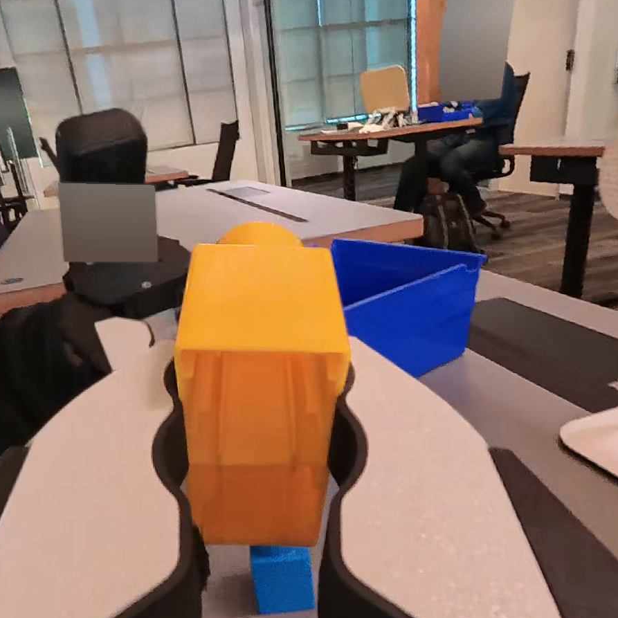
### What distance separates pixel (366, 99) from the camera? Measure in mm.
3670 mm.

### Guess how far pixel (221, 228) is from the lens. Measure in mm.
1135 mm.

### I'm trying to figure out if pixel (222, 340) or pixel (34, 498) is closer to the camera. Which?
Pixel (34, 498).

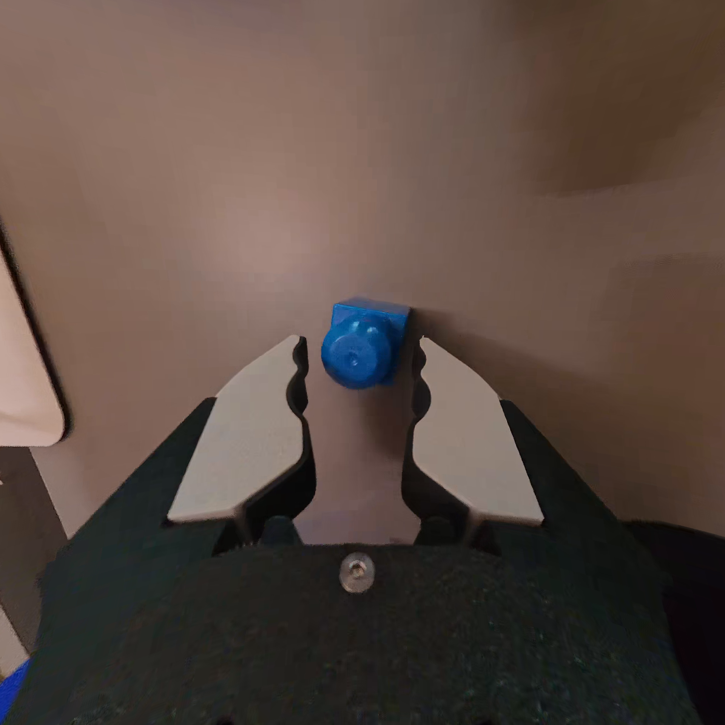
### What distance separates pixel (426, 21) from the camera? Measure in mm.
126 mm.

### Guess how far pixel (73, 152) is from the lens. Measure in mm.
171 mm.

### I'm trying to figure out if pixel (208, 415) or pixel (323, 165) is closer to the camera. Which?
Pixel (208, 415).

